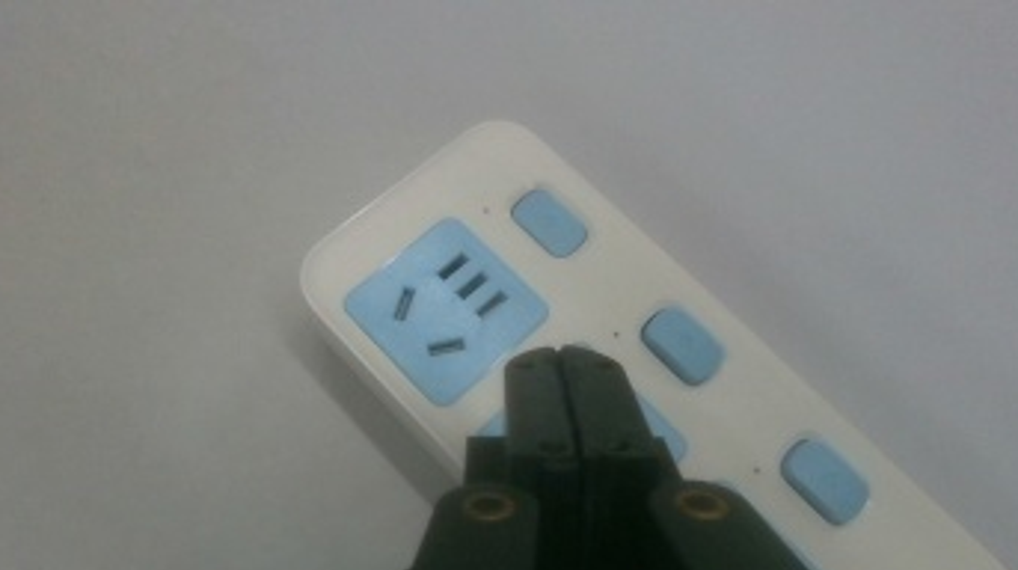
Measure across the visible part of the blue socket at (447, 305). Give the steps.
True span ≈ 3.4 cm
Edge pixels: (392, 358), (498, 259)
Apparent span = √((498 - 392)² + (358 - 259)²) = 145 px
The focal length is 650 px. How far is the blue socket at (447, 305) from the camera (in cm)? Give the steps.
Distance = focal length · true span / apparent span = 650 · 3.4 / 145 = 15.2 cm
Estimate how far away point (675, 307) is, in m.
0.147
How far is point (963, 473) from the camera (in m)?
0.176
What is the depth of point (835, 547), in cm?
13.5
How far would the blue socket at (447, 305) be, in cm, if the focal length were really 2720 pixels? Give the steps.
Distance = focal length · true span / apparent span = 2720 · 3.4 / 145 = 63.8 cm
